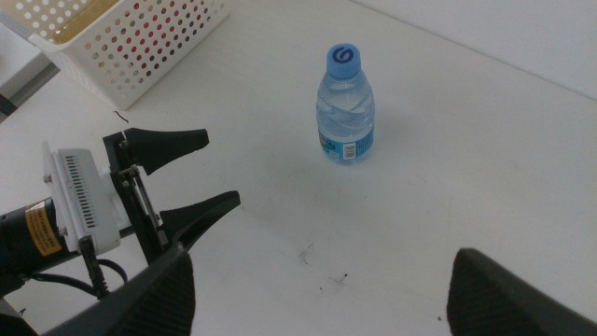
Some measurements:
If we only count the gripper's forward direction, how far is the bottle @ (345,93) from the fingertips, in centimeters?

31.6 cm

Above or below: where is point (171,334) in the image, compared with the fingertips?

below

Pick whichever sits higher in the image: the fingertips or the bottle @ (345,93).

the bottle @ (345,93)

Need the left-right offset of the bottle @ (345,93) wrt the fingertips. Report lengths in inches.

right: 1.6 in

